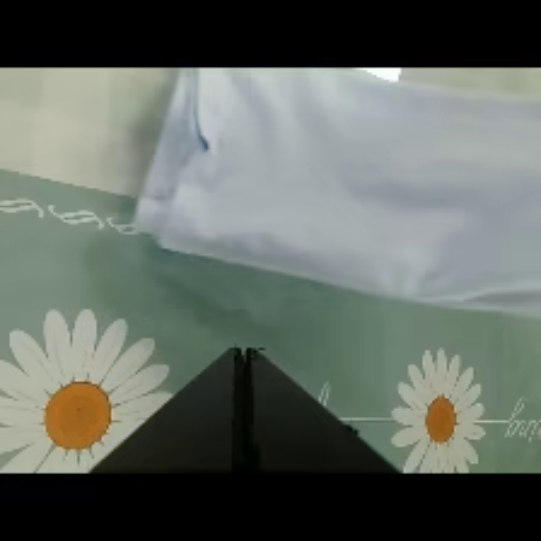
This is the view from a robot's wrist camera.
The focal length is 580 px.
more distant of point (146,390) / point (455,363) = Point (455,363).
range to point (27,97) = 325 mm.
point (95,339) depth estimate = 334 mm.
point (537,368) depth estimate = 576 mm.
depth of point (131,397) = 344 mm.
